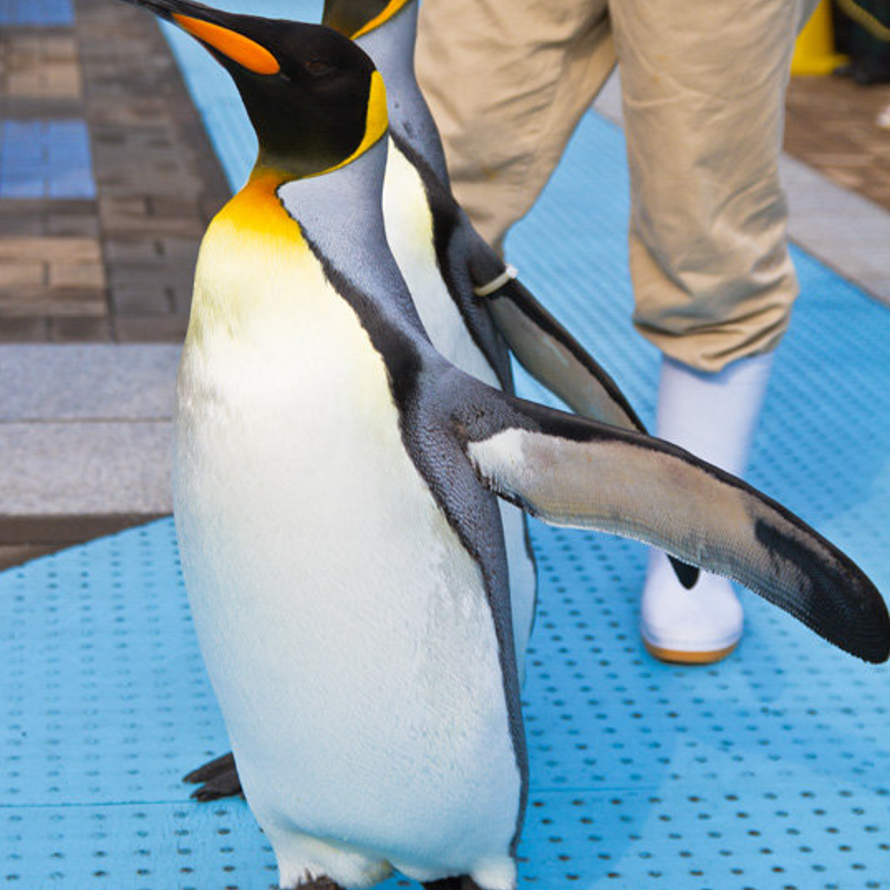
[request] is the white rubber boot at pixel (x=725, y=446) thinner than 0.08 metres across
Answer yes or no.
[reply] No.
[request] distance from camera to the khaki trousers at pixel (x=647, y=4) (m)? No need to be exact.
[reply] 2.5 metres.
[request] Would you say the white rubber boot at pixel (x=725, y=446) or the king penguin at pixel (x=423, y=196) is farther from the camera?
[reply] The white rubber boot.
